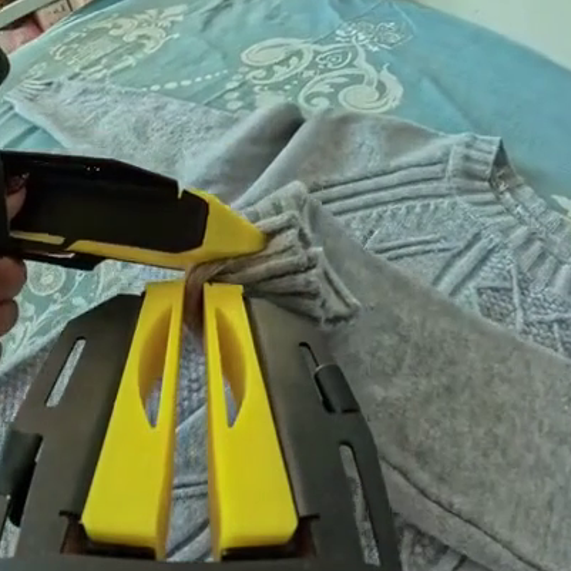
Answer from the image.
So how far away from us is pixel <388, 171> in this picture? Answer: 31.6 centimeters.
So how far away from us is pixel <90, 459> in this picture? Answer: 6.1 centimeters.
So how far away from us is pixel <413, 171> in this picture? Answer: 31.5 centimeters.
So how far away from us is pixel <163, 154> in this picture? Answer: 35.5 centimeters.
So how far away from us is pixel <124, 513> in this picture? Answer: 5.5 centimeters.
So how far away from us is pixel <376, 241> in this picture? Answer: 28.2 centimeters.
